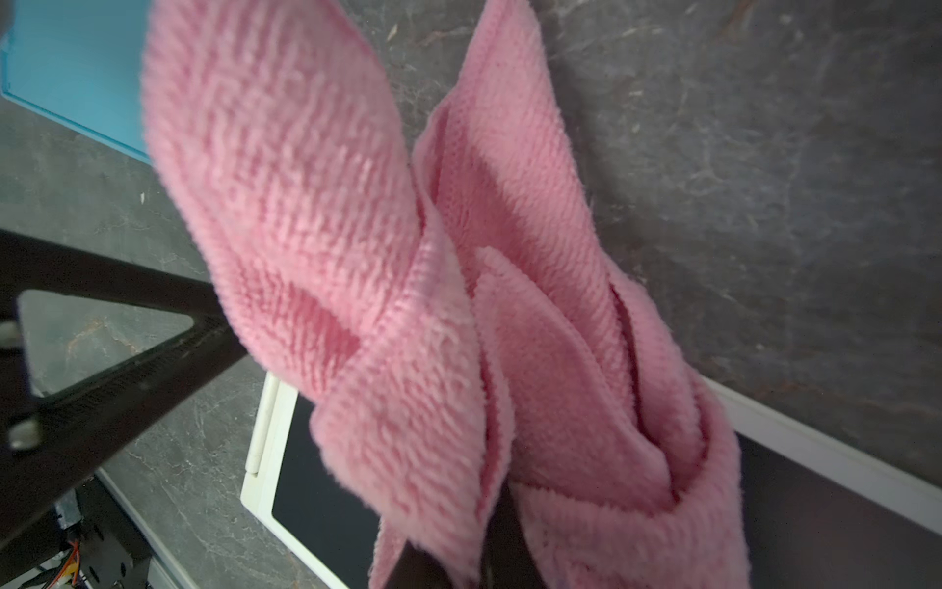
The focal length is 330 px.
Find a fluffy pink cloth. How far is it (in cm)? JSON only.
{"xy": [410, 275], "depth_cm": 6.1}
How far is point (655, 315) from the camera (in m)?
0.083
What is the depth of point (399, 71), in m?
0.119
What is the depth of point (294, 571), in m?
0.164
